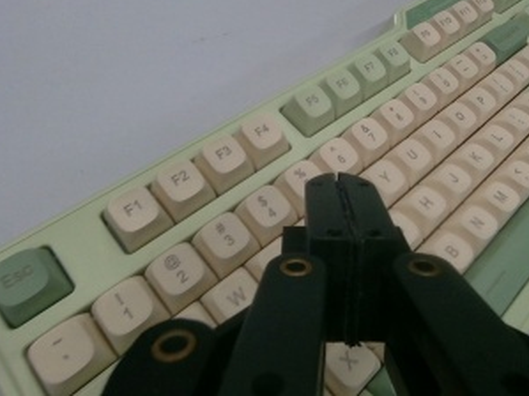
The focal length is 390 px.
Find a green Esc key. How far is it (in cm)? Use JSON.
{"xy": [29, 283], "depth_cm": 11.4}
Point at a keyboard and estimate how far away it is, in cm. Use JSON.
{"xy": [494, 112], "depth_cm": 19.4}
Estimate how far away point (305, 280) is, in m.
0.065
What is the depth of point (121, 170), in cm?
18.3
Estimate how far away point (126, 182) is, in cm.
14.5
